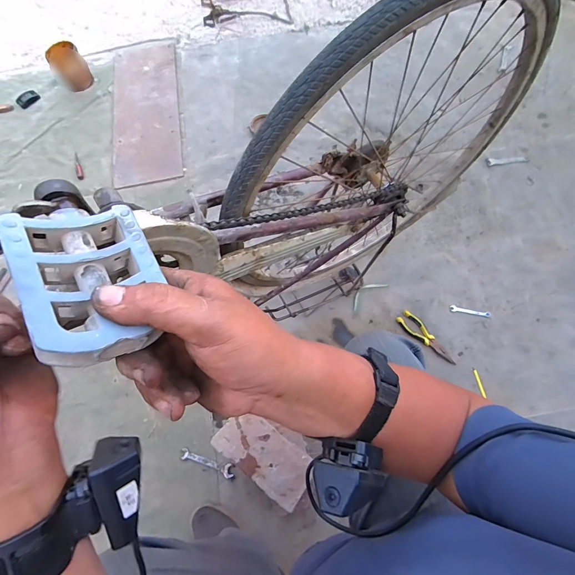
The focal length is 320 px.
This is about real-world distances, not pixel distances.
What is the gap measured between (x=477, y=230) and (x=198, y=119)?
1.08m

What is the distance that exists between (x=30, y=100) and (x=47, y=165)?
0.36m

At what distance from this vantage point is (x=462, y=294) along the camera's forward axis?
0.96 metres

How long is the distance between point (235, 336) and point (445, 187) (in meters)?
0.80

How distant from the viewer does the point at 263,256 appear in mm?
476

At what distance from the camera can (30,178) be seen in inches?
46.46

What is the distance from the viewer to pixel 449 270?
98.9cm

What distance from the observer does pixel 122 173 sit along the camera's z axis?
3.833 feet

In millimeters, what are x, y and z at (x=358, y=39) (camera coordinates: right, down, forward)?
(68, -238, 308)

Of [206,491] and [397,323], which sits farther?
[397,323]

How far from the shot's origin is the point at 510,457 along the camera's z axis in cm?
22.9

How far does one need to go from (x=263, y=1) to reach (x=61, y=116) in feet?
3.46

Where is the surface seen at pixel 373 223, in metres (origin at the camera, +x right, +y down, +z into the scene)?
(0.163, -0.120, 0.608)

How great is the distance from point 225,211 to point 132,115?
1109 millimetres

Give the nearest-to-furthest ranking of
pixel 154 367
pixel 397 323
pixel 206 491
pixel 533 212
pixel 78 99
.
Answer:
pixel 154 367 < pixel 206 491 < pixel 397 323 < pixel 533 212 < pixel 78 99

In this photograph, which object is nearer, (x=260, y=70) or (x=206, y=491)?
(x=206, y=491)

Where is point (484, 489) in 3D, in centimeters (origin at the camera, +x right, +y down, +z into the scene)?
(14.5, 14.9, 23.7)

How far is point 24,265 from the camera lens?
160 millimetres

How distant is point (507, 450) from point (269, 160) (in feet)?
1.16

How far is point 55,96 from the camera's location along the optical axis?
131.4 centimetres

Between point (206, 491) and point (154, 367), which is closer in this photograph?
point (154, 367)

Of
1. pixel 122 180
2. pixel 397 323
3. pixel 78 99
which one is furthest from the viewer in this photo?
pixel 78 99

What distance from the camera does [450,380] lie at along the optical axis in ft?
2.82
